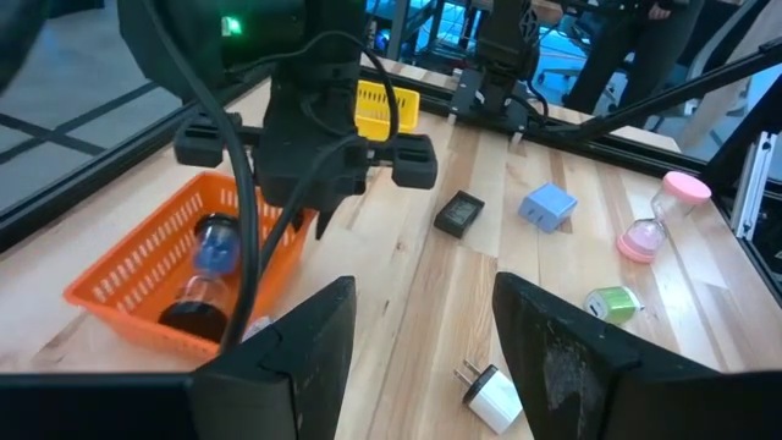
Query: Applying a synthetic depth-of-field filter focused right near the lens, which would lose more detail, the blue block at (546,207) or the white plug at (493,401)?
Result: the blue block
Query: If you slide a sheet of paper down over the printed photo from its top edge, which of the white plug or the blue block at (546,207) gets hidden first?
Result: the blue block
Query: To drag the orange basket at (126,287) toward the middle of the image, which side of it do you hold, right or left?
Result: right
